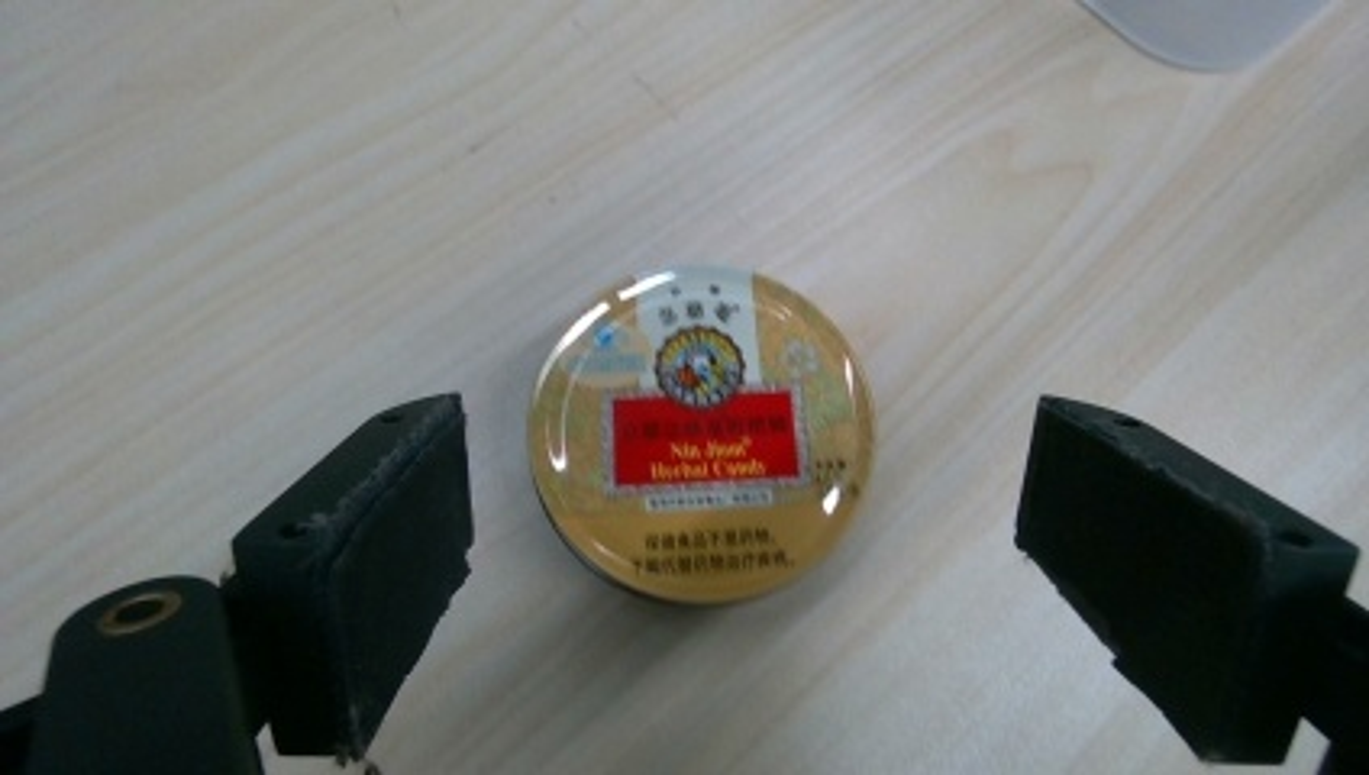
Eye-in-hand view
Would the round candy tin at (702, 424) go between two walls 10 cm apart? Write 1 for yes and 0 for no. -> 1
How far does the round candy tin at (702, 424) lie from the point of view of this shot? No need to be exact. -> That's 0.14 m.
